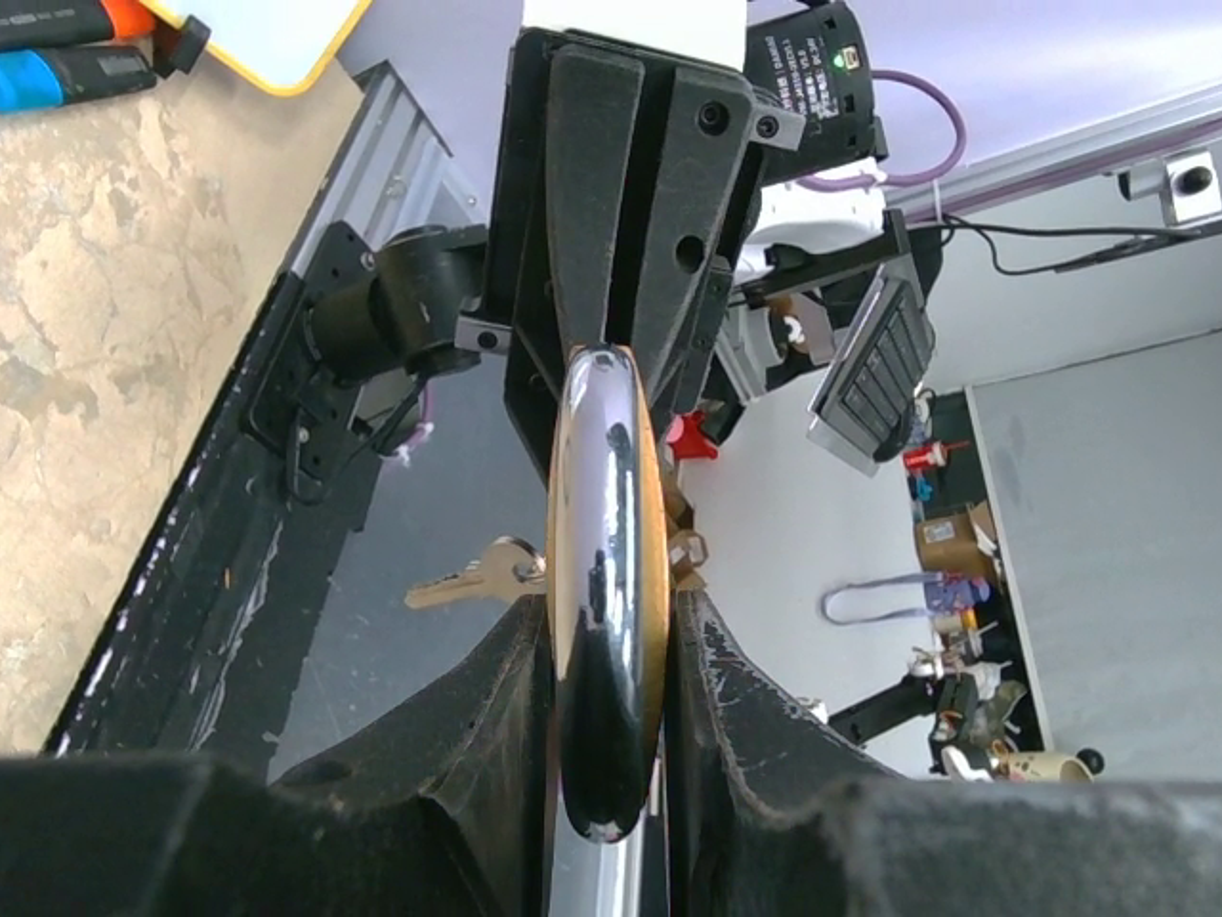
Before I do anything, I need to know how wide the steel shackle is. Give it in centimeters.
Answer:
1.7
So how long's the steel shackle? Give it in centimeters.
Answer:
7.0
